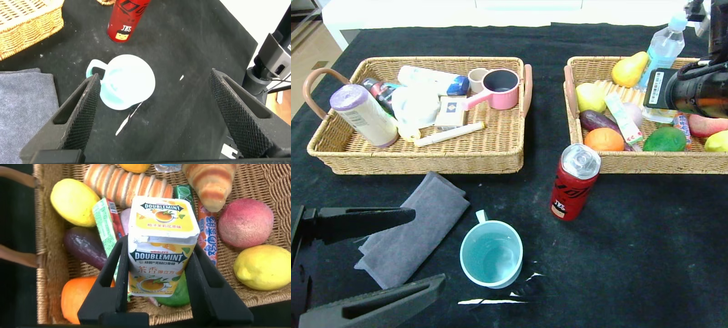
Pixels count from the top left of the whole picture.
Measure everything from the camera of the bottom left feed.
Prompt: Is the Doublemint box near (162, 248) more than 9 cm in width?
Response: No.

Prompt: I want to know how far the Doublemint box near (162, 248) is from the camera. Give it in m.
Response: 0.102 m.

